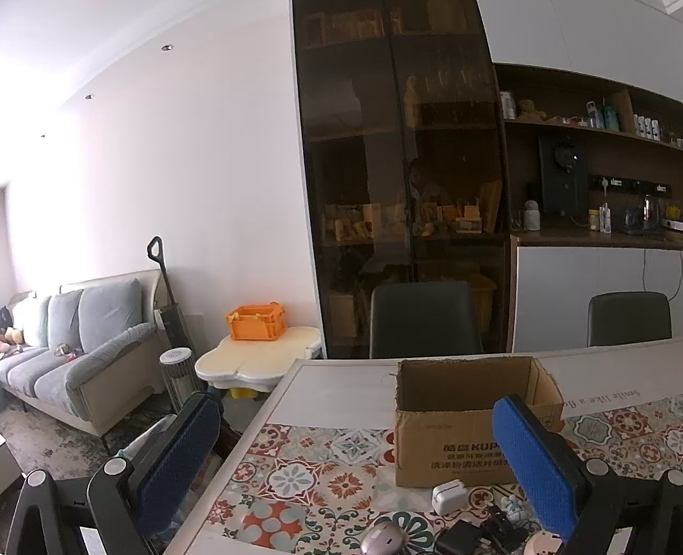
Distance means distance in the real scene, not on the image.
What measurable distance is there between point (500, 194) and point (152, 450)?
1.402 m

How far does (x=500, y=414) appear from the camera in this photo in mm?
95

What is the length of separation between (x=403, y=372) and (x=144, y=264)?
84.97 inches

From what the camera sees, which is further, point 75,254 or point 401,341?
point 75,254

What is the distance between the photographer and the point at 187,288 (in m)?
2.015

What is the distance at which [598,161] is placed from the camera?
4.208ft

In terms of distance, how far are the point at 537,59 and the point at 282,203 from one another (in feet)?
4.851

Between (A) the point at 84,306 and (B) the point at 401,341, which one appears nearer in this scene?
(B) the point at 401,341

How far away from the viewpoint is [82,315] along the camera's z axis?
196.6 cm

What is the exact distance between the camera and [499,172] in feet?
3.981

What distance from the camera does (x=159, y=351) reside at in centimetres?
193.4

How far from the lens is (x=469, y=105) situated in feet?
3.833

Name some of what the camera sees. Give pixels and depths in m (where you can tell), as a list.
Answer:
- sofa [75, 352]
- orange crate [255, 322]: 1.696 m

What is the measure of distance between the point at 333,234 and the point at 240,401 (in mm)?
925

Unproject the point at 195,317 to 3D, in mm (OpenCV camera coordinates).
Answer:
(-980, 252, 2046)

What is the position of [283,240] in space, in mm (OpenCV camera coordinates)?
(-323, -208, 1812)

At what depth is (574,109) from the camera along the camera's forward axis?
4.035ft

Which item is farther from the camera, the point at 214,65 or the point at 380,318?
the point at 214,65
